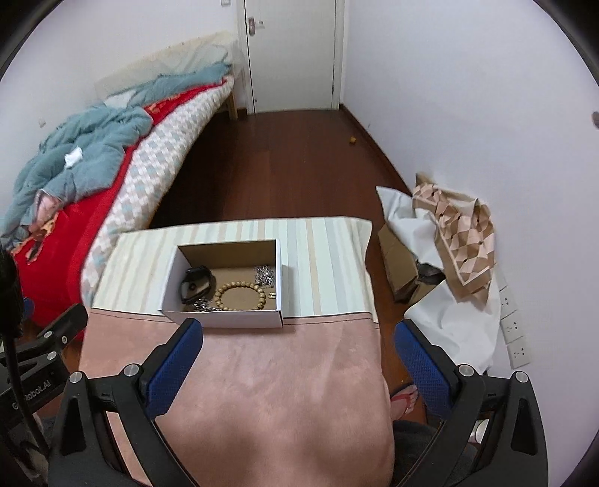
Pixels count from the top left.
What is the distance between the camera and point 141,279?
39.6 centimeters
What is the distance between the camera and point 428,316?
65.5 centimeters
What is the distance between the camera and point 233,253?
37.8 centimeters
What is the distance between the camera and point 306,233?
45.8 centimeters
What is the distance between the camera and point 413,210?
82.8 centimeters
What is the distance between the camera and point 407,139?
103.3 centimeters
